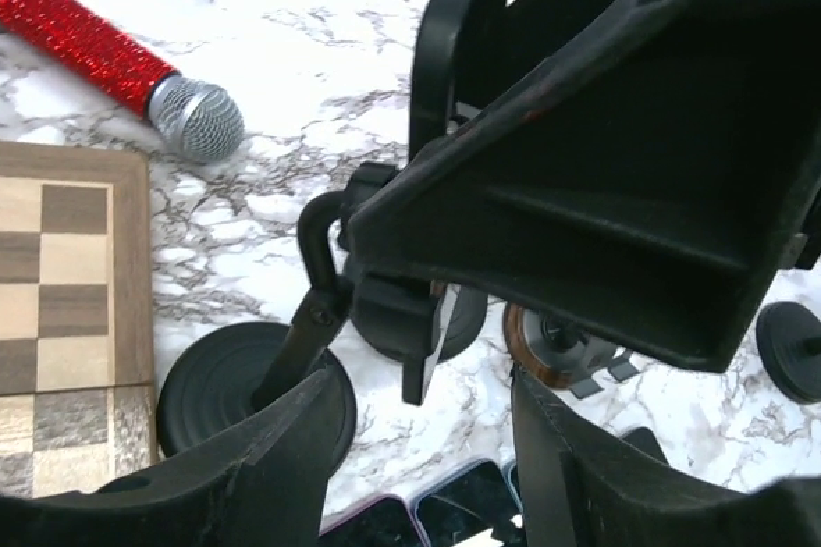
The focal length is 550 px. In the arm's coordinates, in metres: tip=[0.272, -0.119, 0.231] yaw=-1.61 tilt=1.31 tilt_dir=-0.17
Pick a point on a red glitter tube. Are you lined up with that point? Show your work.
Red glitter tube: pixel (36, 10)
Spot straight below the gripper: (285, 474)
Offset right in the picture ≈ -0.181 m
Offset up in the picture ≈ 0.255 m
Picture right, in the arm's axes = (cos(yaw), sin(yaw)) = (cos(-1.61), sin(-1.61)) = (-0.039, -0.999)
Picture up, in the arm's axes = (-sin(yaw), cos(yaw)) = (0.999, -0.039)
Move = offset right * picture right + offset up * picture up = -0.181 * (-0.039, -0.999) + 0.255 * (0.999, -0.039) = (0.262, 0.171) m
Target = tip + move = (0.272, -0.119) + (0.262, 0.171) = (0.534, 0.052) m
Length of the move = sqrt(0.262^2 + 0.171^2) = 0.313 m
Lined up (within 0.02 m)? 0.313 >= 0.02, so no
